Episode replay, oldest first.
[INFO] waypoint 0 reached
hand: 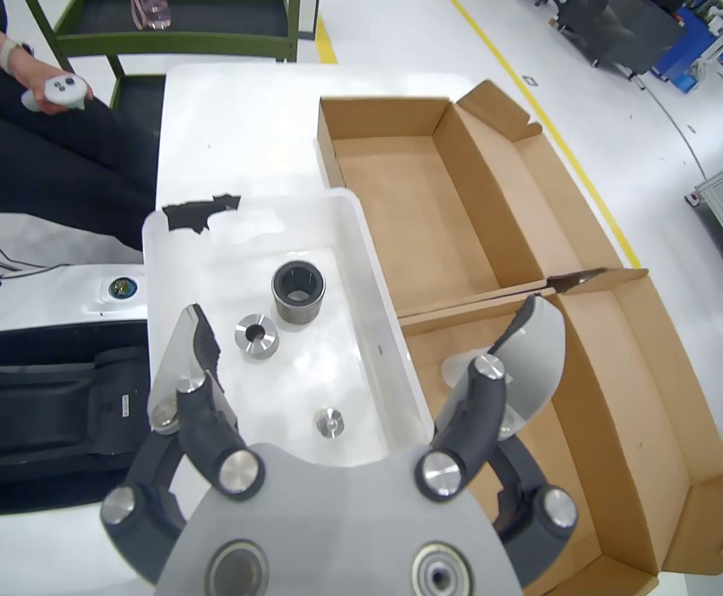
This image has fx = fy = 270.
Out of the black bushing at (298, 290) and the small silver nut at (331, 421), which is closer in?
small silver nut
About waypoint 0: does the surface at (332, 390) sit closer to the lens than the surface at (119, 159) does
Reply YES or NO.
YES.
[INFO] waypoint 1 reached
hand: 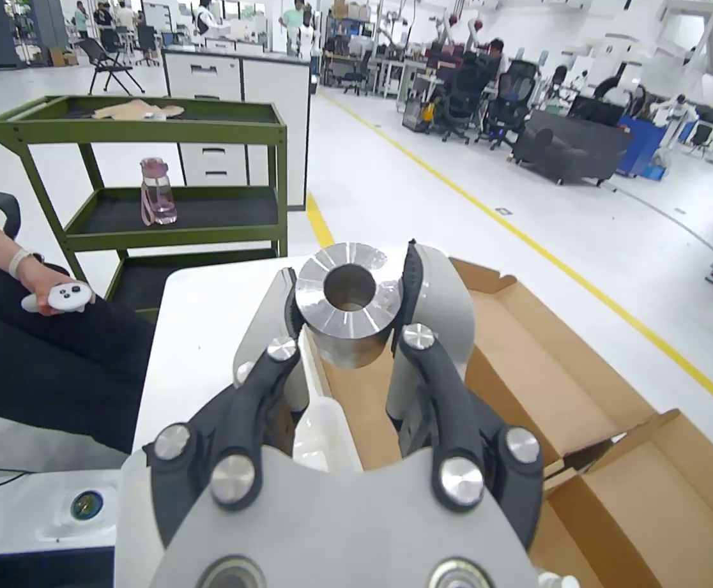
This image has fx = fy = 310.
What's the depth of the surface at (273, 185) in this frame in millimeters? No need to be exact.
1259
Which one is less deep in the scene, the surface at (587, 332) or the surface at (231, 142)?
surface at (231, 142)
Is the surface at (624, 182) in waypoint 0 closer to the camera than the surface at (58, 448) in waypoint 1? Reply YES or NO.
NO.
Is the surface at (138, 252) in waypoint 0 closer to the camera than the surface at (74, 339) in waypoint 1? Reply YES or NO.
NO.
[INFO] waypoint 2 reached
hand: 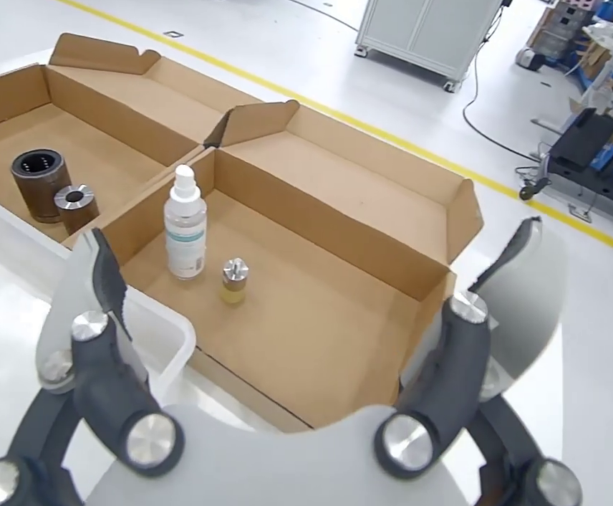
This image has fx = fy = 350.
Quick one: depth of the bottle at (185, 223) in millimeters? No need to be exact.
314
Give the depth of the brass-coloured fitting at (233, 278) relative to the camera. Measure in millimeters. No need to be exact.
343
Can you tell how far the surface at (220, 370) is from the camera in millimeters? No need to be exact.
285
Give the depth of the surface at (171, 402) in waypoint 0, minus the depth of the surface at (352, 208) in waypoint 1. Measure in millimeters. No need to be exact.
-2031
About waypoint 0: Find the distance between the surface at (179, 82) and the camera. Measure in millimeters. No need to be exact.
425
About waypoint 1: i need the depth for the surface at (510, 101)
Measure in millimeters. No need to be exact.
3571
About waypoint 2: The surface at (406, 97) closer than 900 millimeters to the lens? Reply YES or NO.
NO.
